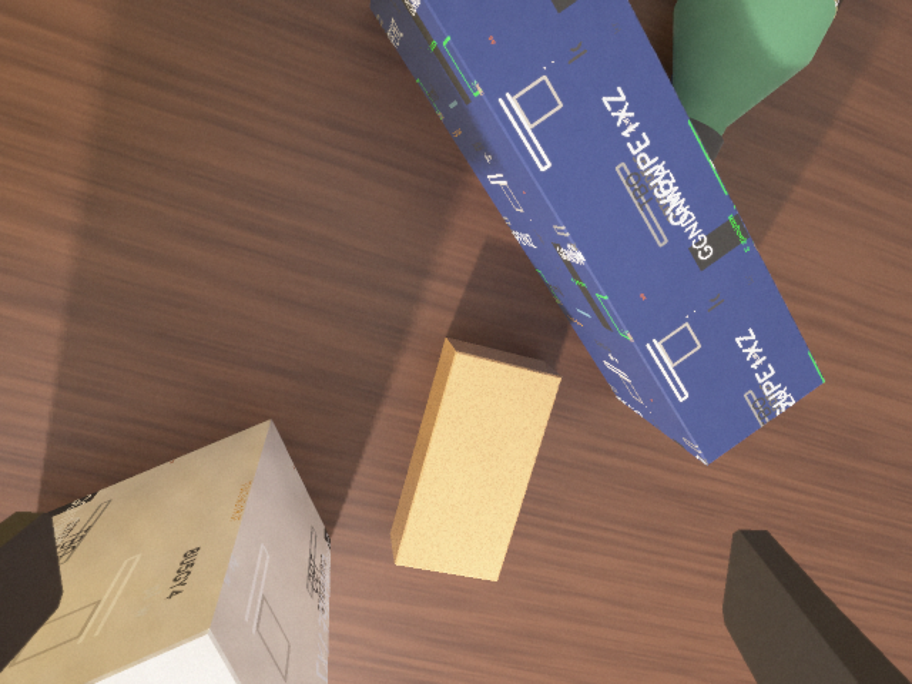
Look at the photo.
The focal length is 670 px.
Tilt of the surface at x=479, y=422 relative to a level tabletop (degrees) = 0
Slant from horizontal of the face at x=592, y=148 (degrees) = 0
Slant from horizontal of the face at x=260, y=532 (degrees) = 90
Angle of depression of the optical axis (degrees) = 74
